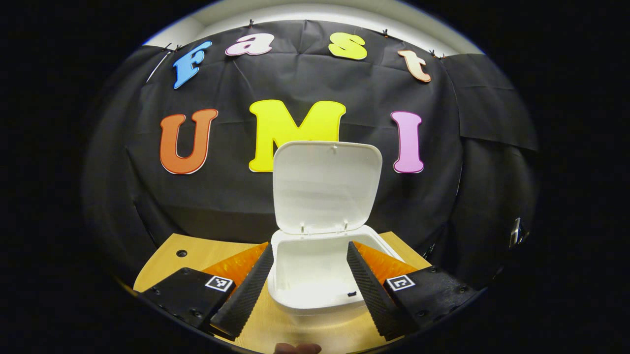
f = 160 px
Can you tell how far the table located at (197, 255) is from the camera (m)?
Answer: 0.417 m
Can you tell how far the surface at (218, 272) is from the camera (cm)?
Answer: 7.4 cm
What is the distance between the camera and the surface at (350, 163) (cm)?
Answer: 26.2 cm
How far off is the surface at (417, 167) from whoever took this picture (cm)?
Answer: 56.3 cm
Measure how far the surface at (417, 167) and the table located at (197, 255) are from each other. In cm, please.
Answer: 98.7 cm
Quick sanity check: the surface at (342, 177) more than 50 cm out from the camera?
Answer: nope
